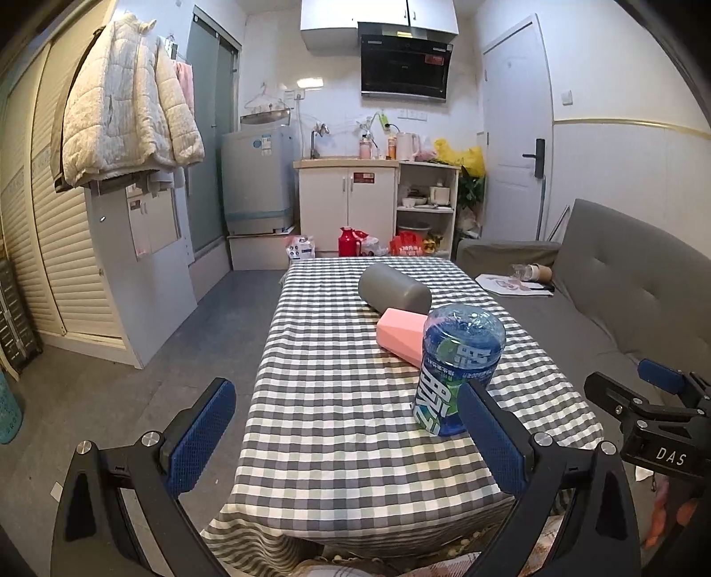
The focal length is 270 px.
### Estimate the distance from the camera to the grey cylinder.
374 millimetres

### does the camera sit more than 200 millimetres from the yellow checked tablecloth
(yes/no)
not in the image

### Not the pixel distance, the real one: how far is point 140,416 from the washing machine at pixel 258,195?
1581 millimetres

